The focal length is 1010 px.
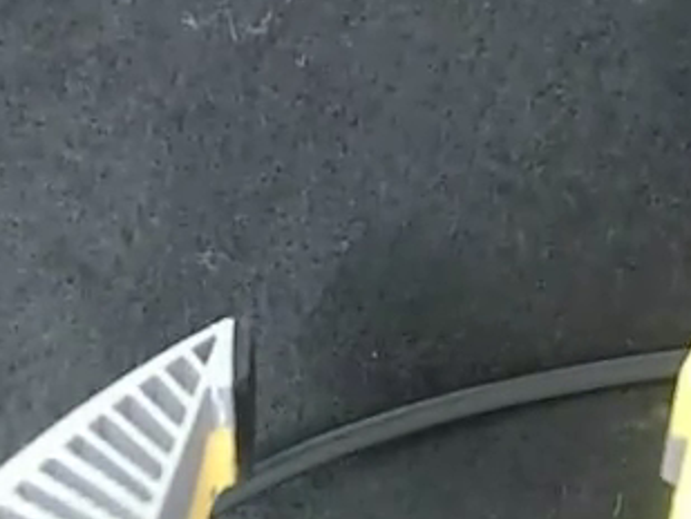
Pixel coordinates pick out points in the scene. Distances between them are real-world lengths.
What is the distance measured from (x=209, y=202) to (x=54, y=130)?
27 millimetres

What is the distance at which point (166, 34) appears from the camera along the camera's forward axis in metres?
0.157

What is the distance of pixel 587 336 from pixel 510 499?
2.9cm

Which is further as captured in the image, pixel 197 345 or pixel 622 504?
pixel 622 504

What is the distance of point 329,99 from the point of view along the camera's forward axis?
0.160 m

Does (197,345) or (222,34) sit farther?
(222,34)

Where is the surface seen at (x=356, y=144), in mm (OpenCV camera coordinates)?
(2, -18, 161)

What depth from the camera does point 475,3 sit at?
16.1 centimetres

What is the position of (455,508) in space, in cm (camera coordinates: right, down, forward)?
(1.7, 4.0, 16.6)

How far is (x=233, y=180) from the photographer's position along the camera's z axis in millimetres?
160

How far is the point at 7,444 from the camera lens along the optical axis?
15.9cm

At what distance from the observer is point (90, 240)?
15.8cm

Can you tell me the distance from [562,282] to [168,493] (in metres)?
0.085

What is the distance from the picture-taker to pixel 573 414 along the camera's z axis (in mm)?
167

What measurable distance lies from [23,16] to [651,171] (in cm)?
10.3

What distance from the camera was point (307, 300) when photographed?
16.2cm

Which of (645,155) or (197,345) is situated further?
(645,155)

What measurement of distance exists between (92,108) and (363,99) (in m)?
0.043

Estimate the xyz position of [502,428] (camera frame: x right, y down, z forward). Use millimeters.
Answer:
(25, 27, 166)

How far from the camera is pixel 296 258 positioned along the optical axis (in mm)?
161
